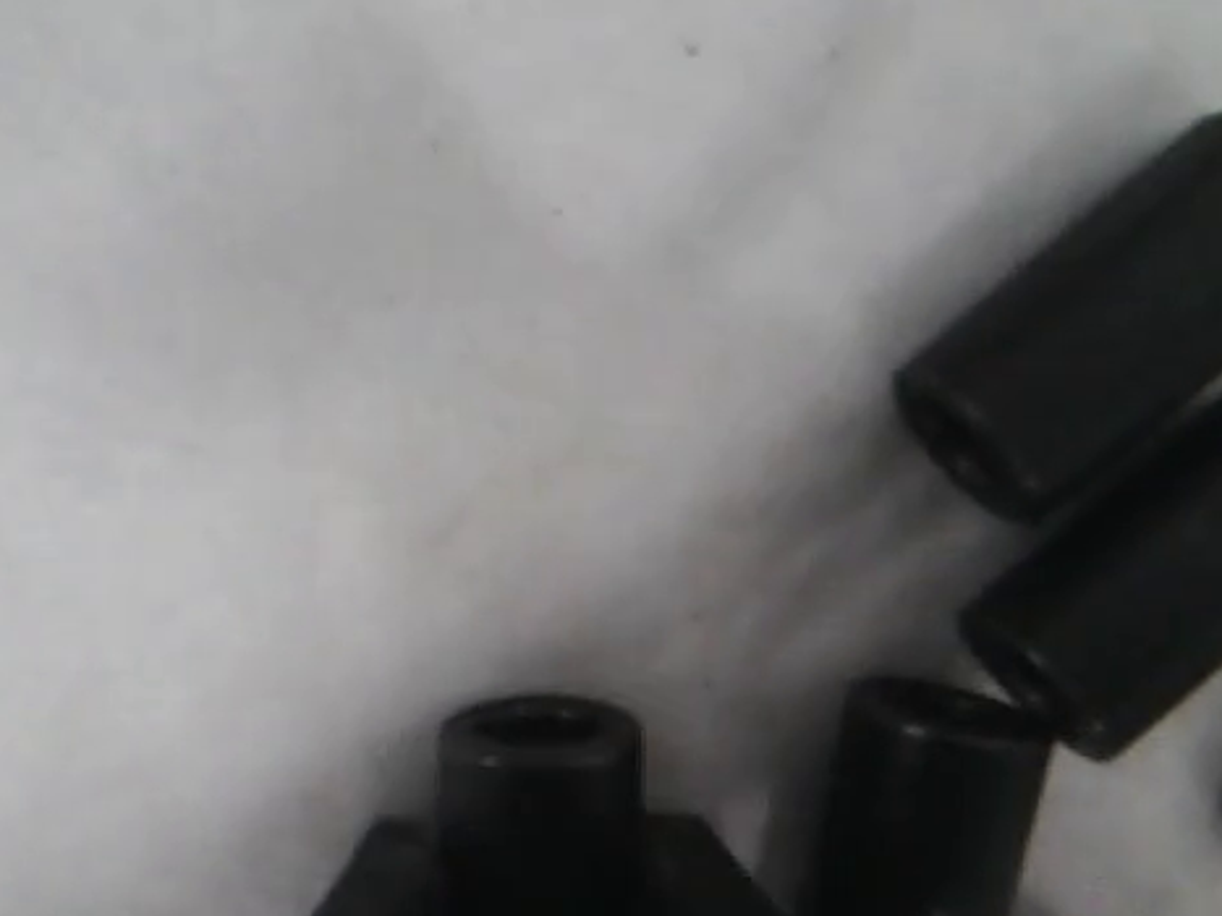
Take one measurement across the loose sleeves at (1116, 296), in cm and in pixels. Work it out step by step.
Actual size: about 1.7 cm
Opposite edges: (1061, 231), (1199, 393)
Size in pixels = sqrt((1199 - 1061)^2 + (393 - 231)^2) = 213 px
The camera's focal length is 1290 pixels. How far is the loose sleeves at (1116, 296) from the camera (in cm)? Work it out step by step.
Depth = focal length * actual size / size in pixels = 1290 * 1.7 / 213 = 10.3 cm
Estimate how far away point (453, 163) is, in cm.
11.2
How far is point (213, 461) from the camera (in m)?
0.115
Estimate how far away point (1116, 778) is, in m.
0.138
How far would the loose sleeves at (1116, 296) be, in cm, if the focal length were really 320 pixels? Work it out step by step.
Depth = focal length * actual size / size in pixels = 320 * 1.7 / 213 = 2.6 cm
